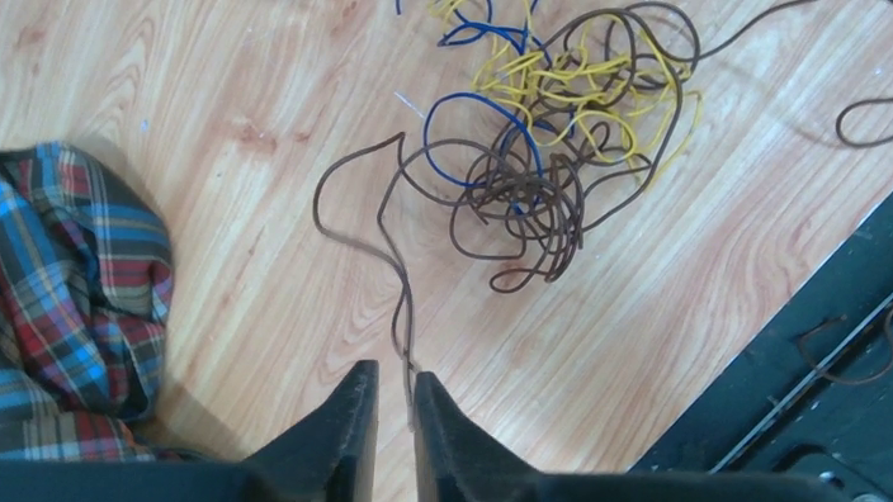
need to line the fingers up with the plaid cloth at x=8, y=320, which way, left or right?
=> Left.
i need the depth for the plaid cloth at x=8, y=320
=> About 31.7 centimeters.
